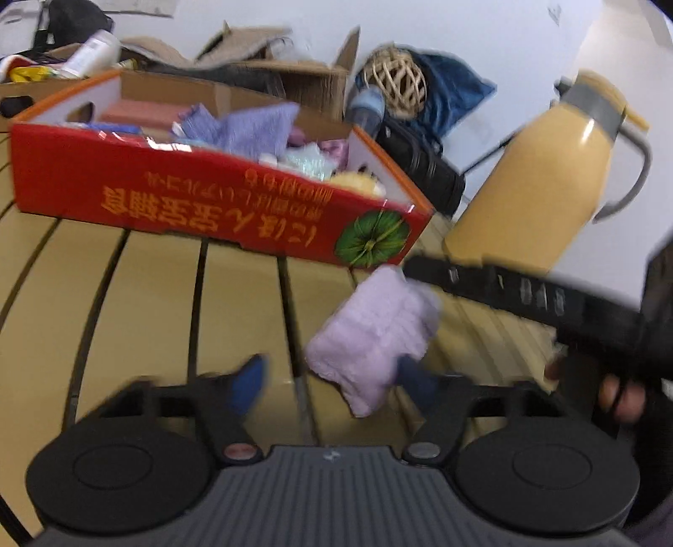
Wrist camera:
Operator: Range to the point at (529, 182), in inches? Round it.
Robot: 11 in
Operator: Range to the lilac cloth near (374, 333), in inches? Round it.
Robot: 6 in
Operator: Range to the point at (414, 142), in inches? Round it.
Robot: 18 in
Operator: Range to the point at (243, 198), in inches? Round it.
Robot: 7 in
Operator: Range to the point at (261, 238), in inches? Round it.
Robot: 8 in
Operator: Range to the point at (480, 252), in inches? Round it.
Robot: 13 in
